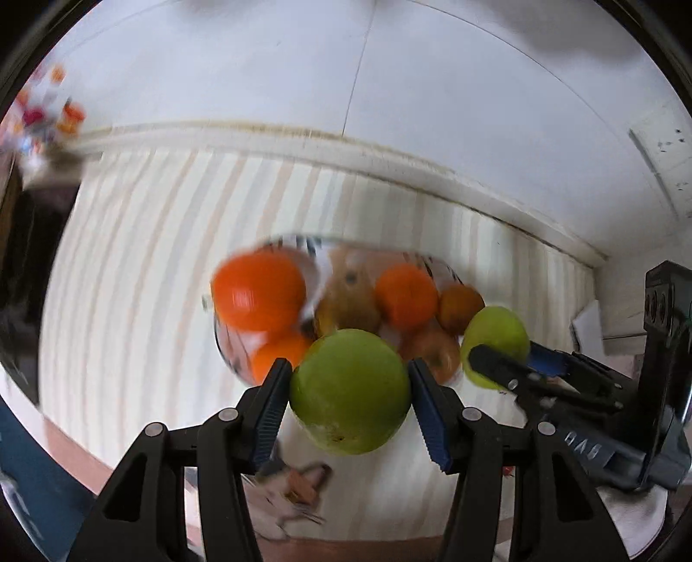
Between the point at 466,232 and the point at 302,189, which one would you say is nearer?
the point at 302,189

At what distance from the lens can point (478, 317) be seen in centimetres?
18.3

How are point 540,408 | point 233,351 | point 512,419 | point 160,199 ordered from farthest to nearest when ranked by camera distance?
1. point 512,419
2. point 160,199
3. point 233,351
4. point 540,408

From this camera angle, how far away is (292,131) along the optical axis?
273 millimetres

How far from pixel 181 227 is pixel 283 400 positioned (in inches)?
11.13

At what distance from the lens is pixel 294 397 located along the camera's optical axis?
10.0 centimetres

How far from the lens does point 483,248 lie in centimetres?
33.6

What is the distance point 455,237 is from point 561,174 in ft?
0.577

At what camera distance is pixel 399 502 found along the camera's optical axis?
25.7 centimetres

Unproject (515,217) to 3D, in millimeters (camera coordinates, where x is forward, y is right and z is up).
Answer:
(332, 253, 115)

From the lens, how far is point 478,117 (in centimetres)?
20.0

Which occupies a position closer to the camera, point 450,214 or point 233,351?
point 233,351

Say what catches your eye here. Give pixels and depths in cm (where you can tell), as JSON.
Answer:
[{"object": "plate", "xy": [286, 247]}, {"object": "white tiled wall", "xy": [346, 78], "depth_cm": 19.0}, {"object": "striped tablecloth", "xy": [143, 268], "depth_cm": 25.9}, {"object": "green apple", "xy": [350, 389], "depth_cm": 9.1}]

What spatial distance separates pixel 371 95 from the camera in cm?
20.8

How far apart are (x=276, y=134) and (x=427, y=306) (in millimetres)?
263

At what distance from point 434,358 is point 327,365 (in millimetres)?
159

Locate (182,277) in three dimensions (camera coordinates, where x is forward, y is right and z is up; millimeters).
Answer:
(267, -194, 19)

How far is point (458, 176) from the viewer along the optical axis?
0.982 ft
